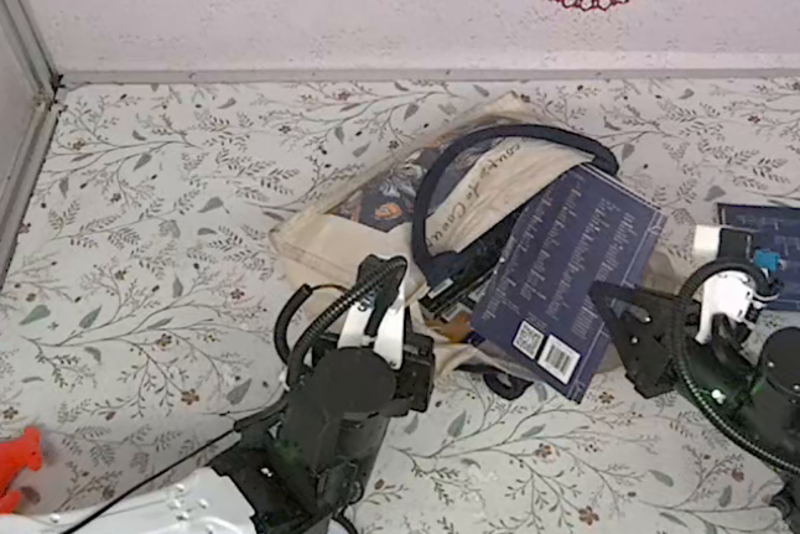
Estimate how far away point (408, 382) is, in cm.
74.7
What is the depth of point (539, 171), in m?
0.824
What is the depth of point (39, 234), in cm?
109.2
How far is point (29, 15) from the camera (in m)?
1.188
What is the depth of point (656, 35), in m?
1.226
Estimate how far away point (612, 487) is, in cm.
88.6
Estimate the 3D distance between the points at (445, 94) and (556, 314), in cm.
48.0
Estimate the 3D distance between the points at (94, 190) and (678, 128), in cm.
73.5
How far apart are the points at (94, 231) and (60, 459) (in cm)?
27.6
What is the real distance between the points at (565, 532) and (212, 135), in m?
0.639
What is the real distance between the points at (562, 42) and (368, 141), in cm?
30.3
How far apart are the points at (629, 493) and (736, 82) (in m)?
0.595
